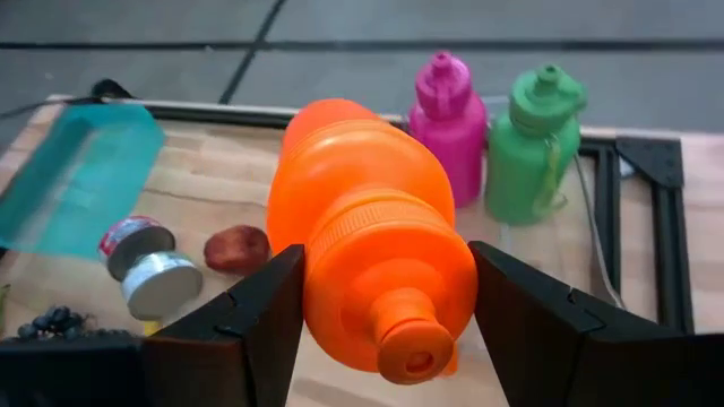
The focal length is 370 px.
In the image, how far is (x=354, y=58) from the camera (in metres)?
1.866

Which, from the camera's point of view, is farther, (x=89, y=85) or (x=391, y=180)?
(x=89, y=85)

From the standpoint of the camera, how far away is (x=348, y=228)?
3.49 inches

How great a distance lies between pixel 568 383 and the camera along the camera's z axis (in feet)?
0.205

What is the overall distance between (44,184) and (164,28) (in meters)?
2.285

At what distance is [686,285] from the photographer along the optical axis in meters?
0.338

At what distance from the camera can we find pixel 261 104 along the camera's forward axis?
187.2 cm

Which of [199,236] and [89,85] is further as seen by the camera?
[89,85]

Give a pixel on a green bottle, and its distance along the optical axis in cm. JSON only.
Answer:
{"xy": [541, 129], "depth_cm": 28.3}

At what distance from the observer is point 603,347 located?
5.5cm

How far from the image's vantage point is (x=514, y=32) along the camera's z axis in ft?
5.555

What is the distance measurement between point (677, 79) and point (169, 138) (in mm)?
1746

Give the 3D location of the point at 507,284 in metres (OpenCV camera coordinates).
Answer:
(0.032, 0.018, 0.081)

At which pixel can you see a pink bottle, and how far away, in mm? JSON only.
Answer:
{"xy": [446, 113], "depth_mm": 318}

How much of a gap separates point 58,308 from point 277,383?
56.2 cm

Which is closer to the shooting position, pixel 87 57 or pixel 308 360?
pixel 308 360

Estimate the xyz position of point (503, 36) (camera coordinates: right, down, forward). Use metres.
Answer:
(0.665, -0.773, 1.697)

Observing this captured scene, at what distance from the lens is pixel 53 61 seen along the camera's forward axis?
2615mm

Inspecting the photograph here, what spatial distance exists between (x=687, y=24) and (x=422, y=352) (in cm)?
206.6
